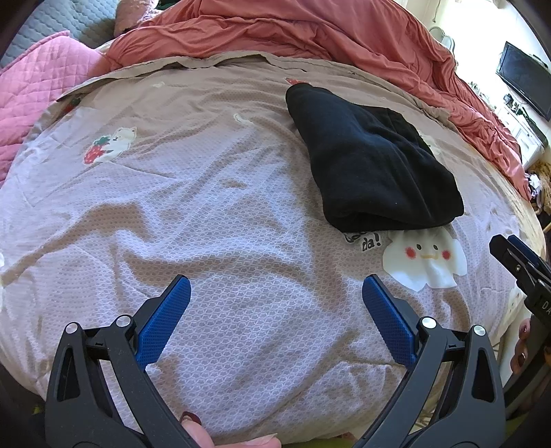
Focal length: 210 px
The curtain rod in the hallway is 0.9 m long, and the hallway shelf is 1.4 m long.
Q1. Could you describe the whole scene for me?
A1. A folded black cloth lies on a wrinkled, pale greyish bedsheet decorated with flower motifs. Coral-red fabric is bunched along the far side, with pink quilted material at the left. Black gripper fingers with blue tips reach in from the bottom, and another gripper is partly visible at the right edge.

Q2. Any idea how far the patterned bedsheet at pixel (207, 214) is from the black garment at pixel (372, 162) in centimeters? Format: JSON
A2. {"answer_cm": 15.5}

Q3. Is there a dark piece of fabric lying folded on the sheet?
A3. Yes, a dark piece of fabric is lying folded on the sheet.

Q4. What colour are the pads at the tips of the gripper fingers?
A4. The pads at the tips are blue.

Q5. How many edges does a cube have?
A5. Twelve edges

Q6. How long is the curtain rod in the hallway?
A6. The curtain rod in the hallway is 0.9 m long.

